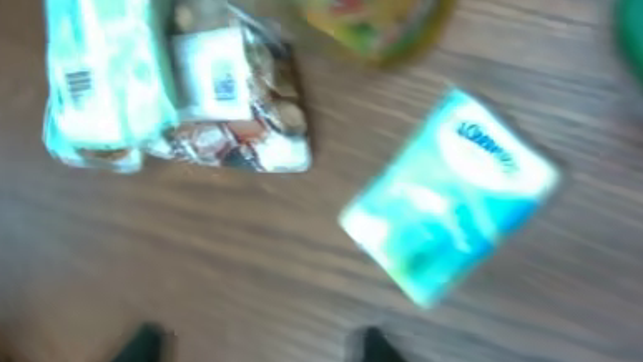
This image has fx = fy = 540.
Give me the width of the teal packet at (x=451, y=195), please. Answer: 0.049 meters
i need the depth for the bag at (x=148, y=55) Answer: 0.249 meters
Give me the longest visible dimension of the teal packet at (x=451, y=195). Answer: 0.074 meters
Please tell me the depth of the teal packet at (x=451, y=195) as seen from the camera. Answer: 0.205 meters
